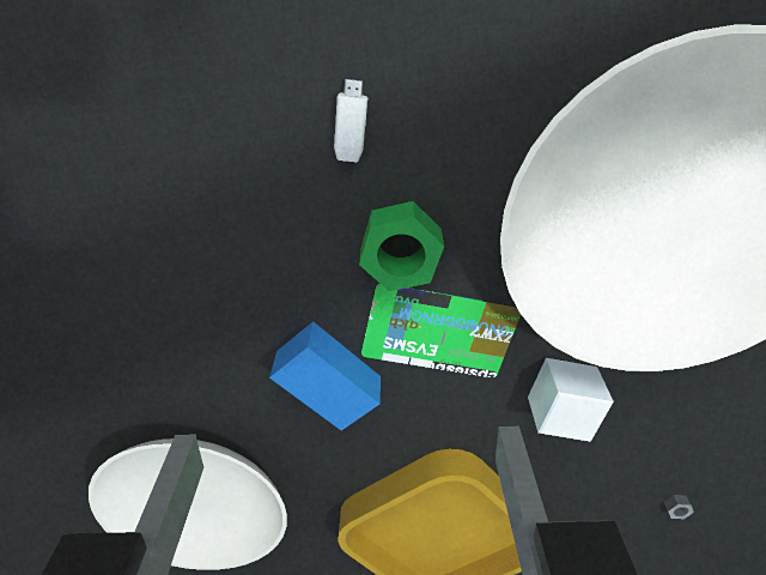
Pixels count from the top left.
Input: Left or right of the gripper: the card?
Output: right
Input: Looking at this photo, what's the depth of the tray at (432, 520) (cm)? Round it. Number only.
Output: 43
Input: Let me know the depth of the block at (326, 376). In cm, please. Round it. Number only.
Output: 32
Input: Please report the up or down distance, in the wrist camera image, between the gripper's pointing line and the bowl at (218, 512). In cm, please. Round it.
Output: 26 down
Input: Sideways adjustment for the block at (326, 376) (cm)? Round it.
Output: 2 to the left
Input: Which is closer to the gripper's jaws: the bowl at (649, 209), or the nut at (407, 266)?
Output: nut
